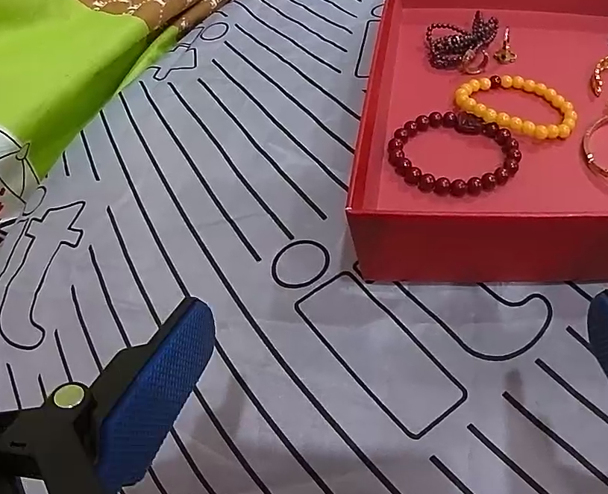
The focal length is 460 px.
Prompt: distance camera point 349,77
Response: 27.7 cm

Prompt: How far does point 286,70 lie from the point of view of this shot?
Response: 29.4 cm

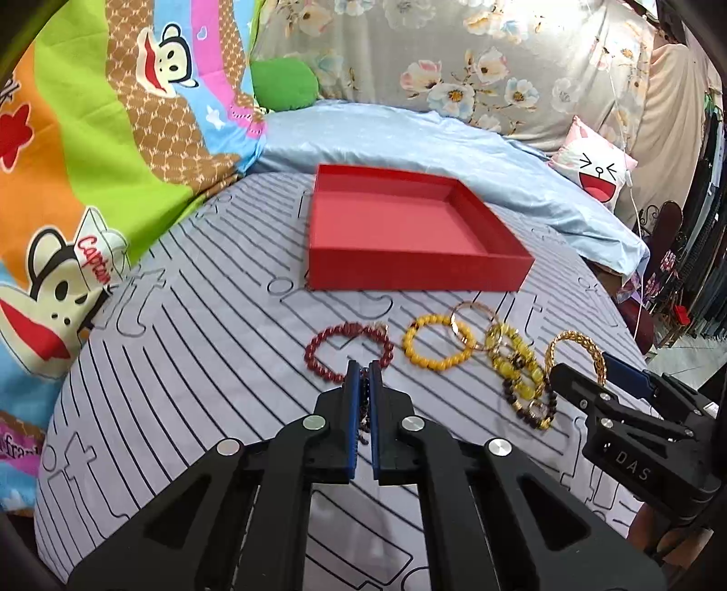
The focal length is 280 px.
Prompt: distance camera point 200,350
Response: 19.8 cm

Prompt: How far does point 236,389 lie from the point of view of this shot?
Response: 18.3 cm

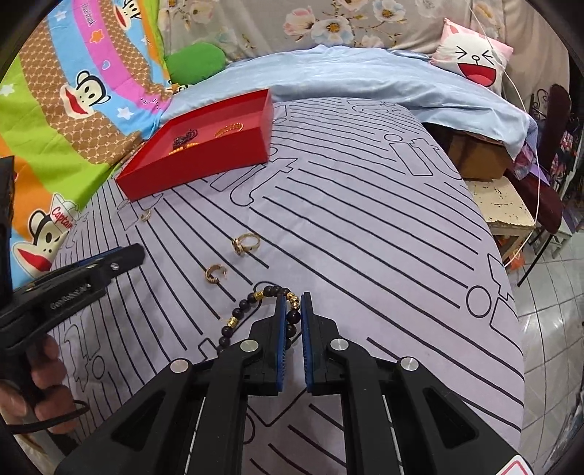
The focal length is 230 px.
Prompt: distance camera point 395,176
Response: 21.6 cm

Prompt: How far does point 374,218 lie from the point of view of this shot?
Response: 18.8 cm

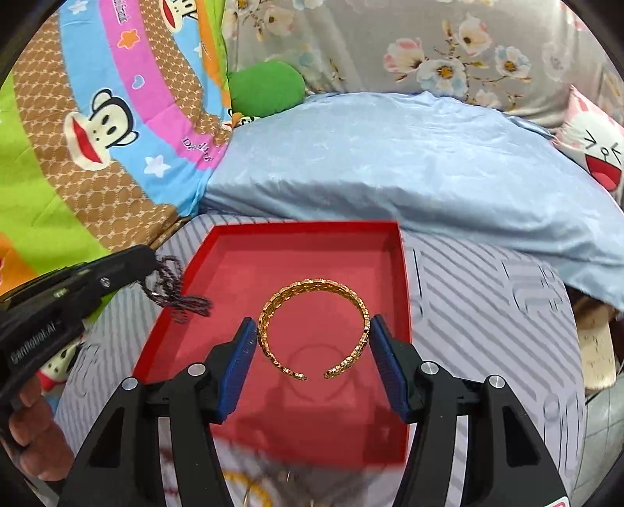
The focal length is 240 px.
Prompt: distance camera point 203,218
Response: 42.6 cm

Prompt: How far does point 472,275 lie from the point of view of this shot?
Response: 24.5 cm

